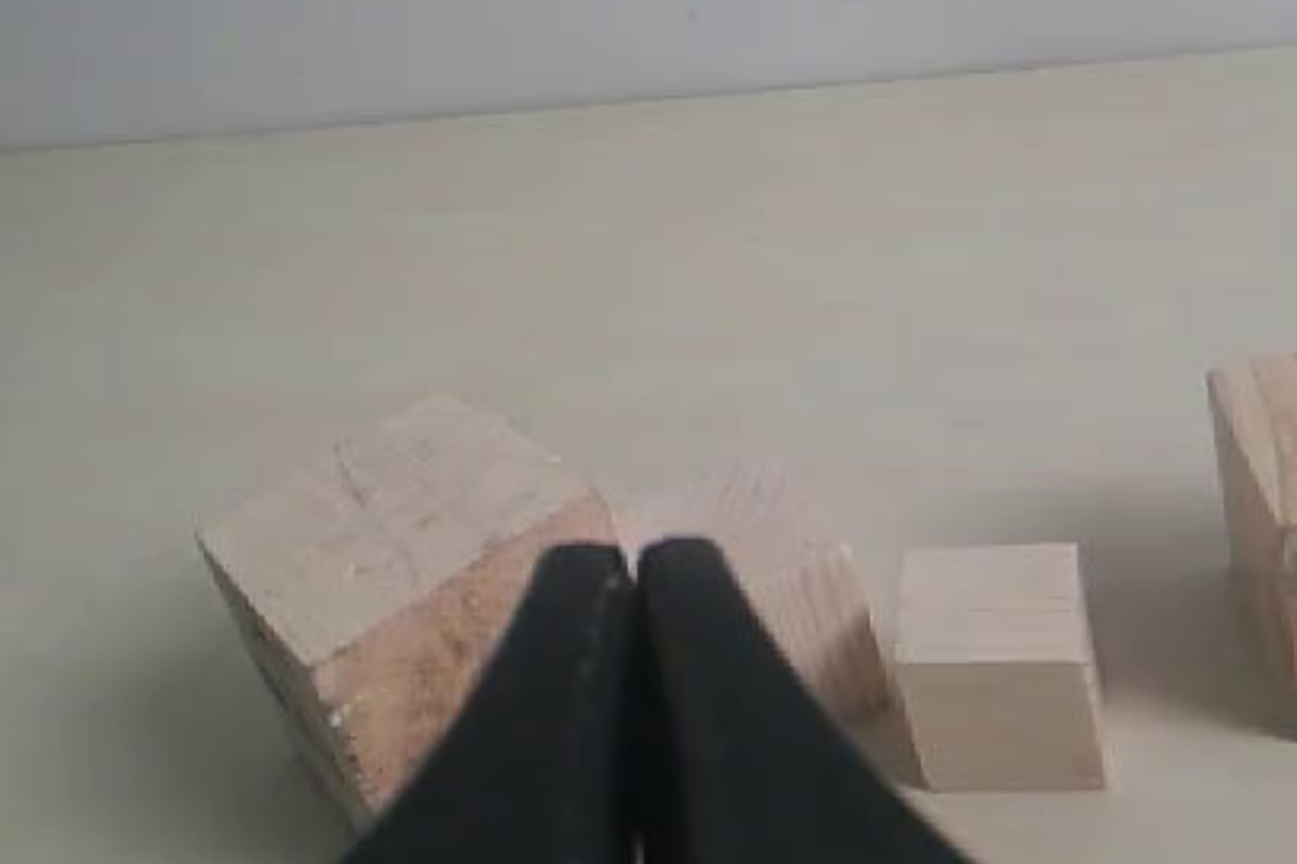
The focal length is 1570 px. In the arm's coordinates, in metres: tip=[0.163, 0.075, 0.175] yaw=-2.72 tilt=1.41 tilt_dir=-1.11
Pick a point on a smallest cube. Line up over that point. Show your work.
Smallest cube: at (999, 680)
Where the gripper would land: below the image
Error right in the image ≈ 0.041 m
Error up in the image ≈ 0.162 m
Image right, in the arm's axes = (cos(yaw), sin(yaw)) = (cos(-2.72), sin(-2.72)) = (-0.912, -0.409)
Image up, in the arm's axes = (-sin(yaw), cos(yaw)) = (0.409, -0.912)
Move = error right × image right + error up × image up = 0.041 × (-0.912, -0.409) + 0.162 × (0.409, -0.912) = (0.029, -0.165) m
Target = tip + move = (0.163, 0.075) + (0.029, -0.165) = (0.192, -0.090) m
Length of the move = √(0.029² + (-0.165)²) = 0.168 m
Lined up already (within 0.02 m)? 0.168 ≥ 0.02, so no
